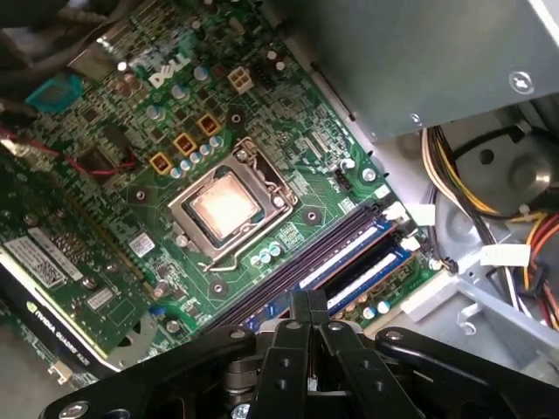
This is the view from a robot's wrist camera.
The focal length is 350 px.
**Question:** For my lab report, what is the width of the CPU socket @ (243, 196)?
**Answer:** Approximately 7 cm.

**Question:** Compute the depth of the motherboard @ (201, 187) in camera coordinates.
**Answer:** Roughly 21 cm.

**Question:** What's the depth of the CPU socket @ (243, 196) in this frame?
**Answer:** Roughly 21 cm from the viewpoint.

